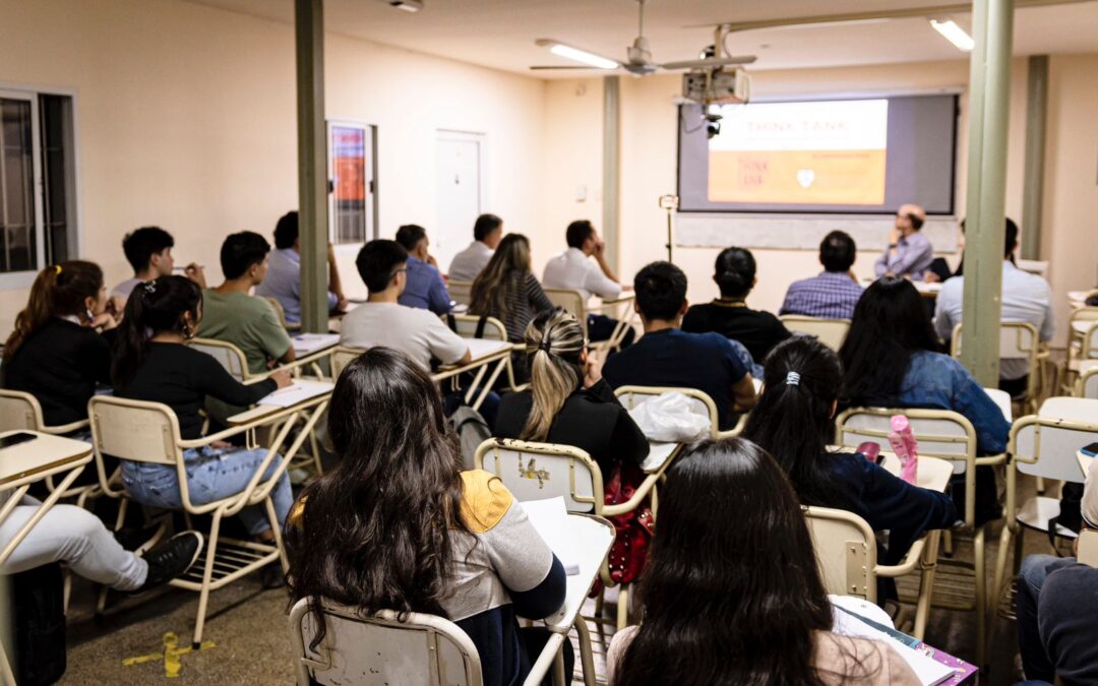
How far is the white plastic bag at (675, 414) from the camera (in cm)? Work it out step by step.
Edge pixels: (632, 418), (710, 418)
True size ≈ 23.5 cm
Size in the image = 710 - 632 = 78 px
Focal length ≈ 1010 px
Distance from the camera = focal length · true size / size in the image = 1010 · 23.5 / 78 = 304.3 cm
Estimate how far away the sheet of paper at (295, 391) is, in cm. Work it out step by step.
Edge pixels: (259, 405), (327, 381)
True size ≈ 25.6 cm
Size in the image = √((327 - 259)² + (405 - 381)²) = 72 px
Distance from the camera = focal length · true size / size in the image = 1010 · 25.6 / 72 = 359.1 cm
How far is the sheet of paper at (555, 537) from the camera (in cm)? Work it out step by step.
Edge pixels: (545, 498), (568, 577)
True size ≈ 17.9 cm
Size in the image = √((568 - 545)² + (577 - 498)²) = 82 px
Distance from the camera = focal length · true size / size in the image = 1010 · 17.9 / 82 = 220.5 cm
